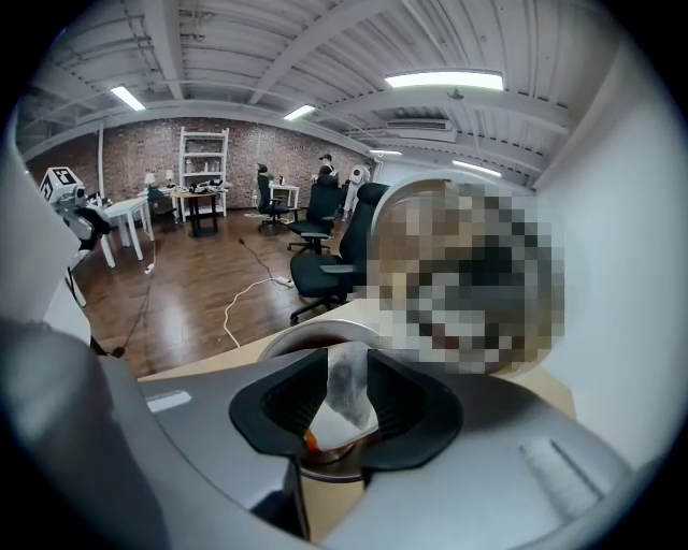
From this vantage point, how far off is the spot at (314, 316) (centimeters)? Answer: ~143.3 cm
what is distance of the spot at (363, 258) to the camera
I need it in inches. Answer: ~46.0 in
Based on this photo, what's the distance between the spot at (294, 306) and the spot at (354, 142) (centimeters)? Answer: ~602.9 cm
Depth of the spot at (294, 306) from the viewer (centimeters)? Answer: ~147.6 cm
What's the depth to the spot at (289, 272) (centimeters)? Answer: ~195.0 cm
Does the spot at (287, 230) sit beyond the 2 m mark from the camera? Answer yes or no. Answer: yes
